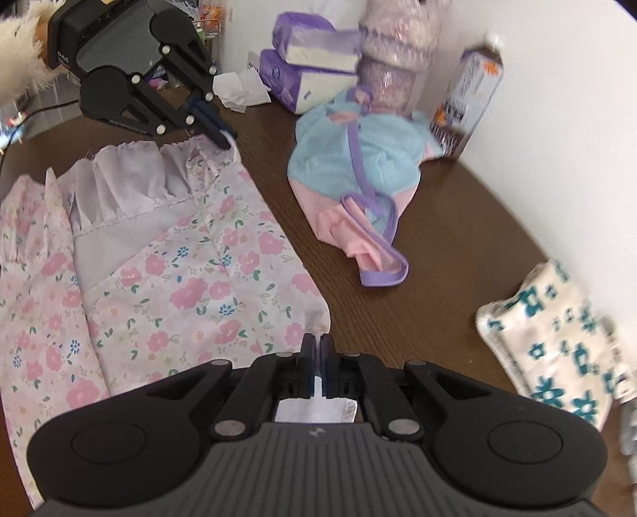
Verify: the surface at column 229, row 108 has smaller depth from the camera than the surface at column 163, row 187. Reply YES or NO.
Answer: NO
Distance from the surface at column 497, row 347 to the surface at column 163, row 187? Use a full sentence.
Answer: The segment joining the surface at column 163, row 187 and the surface at column 497, row 347 has a length of 331 mm.
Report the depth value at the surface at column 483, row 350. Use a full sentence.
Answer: Measured from the camera, the surface at column 483, row 350 is 228 mm away.
